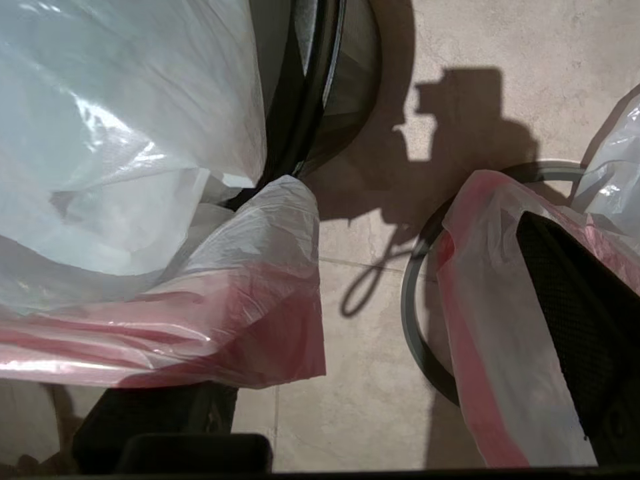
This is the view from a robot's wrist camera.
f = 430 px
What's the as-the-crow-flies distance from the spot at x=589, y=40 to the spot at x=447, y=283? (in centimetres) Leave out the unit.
23.2
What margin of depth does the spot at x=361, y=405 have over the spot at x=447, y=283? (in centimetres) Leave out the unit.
9.6
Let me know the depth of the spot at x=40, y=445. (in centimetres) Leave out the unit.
61.8
